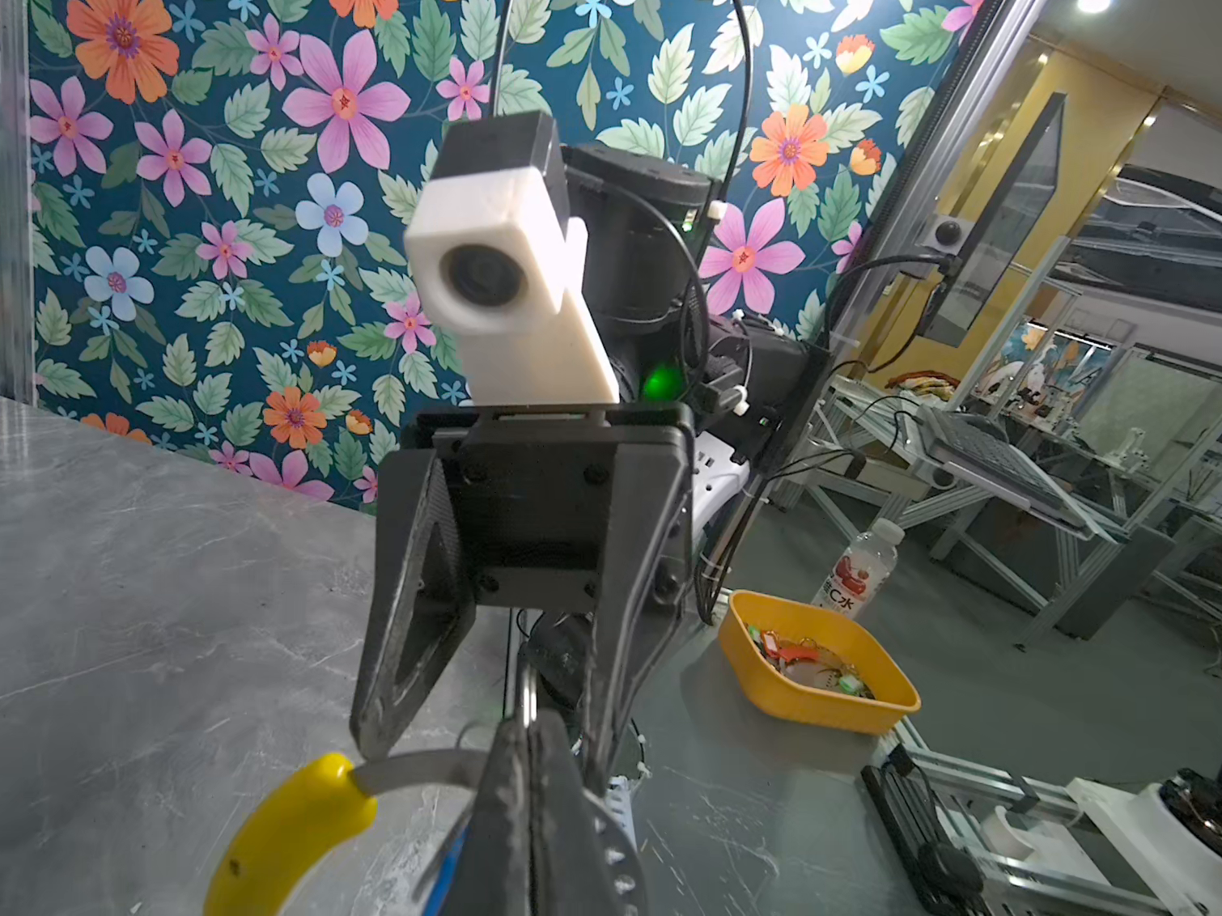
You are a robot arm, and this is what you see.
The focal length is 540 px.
**With 12 o'clock as straight ahead, which is closer to the direction of the bottle at (859, 574) for a viewer at the camera looking where it looks: 9 o'clock or 3 o'clock?**
3 o'clock

**Which side of the bottle at (859, 574) would you tap to send it away from the middle of the picture, left or right?**
left

